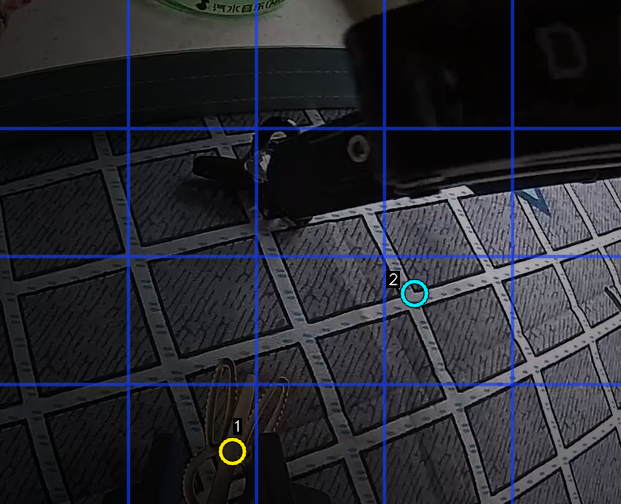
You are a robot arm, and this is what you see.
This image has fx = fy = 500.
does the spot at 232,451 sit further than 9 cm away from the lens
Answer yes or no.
Yes.
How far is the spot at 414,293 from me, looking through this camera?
Approximately 17.7 cm.
